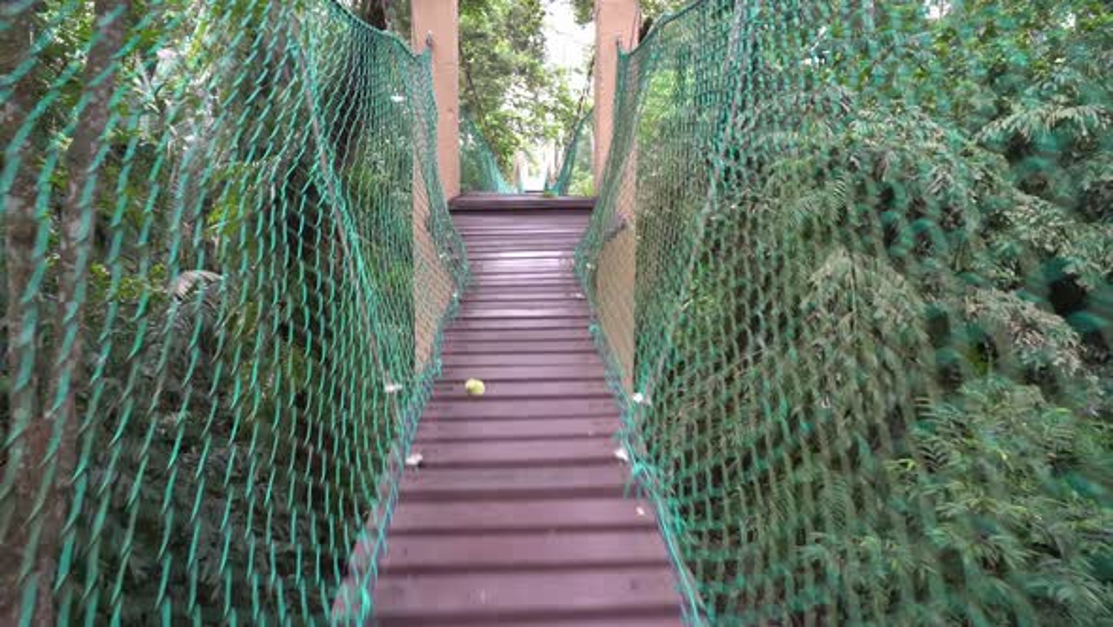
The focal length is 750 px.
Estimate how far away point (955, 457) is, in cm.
178.8
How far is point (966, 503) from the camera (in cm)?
177.6
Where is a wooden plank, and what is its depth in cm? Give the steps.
Position in the image: (525, 552)
Opposite edges: (385, 556), (661, 548)
Apparent size = √((661 - 385)² + (556 - 548)²) = 276 px
Real size ≈ 62.0 cm
Distance = focal length × real size / apparent size = 750 × 62.0 / 276 = 168.5 cm
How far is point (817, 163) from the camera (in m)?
1.90
